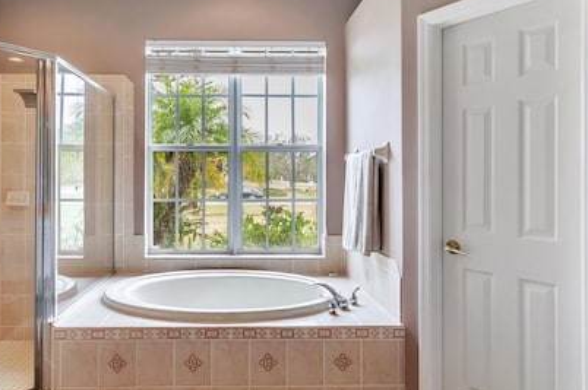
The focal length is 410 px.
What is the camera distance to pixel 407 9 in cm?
203

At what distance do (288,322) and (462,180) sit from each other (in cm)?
105

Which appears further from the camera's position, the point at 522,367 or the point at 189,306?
the point at 189,306

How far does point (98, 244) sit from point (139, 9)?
1643mm

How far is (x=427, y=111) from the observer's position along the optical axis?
1.97 meters

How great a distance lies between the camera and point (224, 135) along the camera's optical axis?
2972mm

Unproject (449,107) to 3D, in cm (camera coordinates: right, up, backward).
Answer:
(70, 41, -198)

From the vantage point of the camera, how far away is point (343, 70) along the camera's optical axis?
2929 mm

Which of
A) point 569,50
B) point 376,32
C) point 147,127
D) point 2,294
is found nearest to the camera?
point 569,50

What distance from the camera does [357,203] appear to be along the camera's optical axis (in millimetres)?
2414

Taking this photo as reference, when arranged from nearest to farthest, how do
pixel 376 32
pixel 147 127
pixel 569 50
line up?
pixel 569 50, pixel 376 32, pixel 147 127

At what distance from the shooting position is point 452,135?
6.52 ft

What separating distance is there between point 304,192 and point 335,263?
1.82 feet

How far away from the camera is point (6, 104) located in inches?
76.4

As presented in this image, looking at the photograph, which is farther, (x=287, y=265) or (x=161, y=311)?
(x=287, y=265)

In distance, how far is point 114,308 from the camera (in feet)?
6.88

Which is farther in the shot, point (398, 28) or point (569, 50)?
point (398, 28)

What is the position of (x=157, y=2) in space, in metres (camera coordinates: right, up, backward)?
(-0.96, 1.36, -2.68)

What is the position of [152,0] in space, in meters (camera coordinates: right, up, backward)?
(-0.99, 1.37, -2.68)

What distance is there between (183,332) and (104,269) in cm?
98

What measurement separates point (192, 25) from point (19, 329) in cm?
215

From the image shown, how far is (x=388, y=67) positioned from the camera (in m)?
2.21

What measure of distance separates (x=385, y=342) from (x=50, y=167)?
185 centimetres
